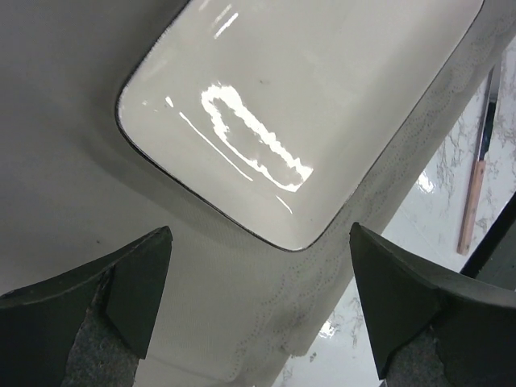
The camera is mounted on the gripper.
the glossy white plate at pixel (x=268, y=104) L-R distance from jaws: 0.2 in right
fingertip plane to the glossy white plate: 3.7 in
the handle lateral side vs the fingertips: Right
